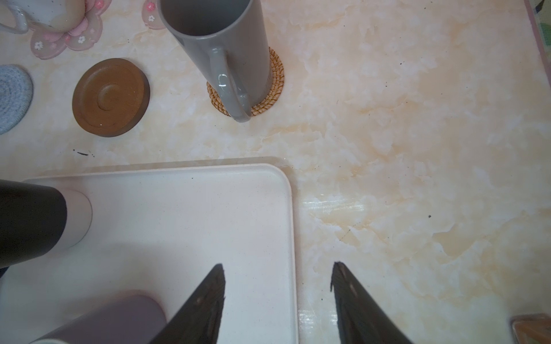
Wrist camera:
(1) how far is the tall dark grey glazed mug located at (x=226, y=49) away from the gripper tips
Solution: Approximately 156 millimeters.
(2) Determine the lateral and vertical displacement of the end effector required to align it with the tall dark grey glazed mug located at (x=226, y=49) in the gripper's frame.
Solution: 39 millimeters to the left / 95 millimeters up.
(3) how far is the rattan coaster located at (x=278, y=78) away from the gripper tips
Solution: Approximately 226 millimeters.
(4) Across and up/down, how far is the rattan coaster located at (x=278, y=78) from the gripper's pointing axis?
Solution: 4 millimeters to the right / 68 millimeters up.
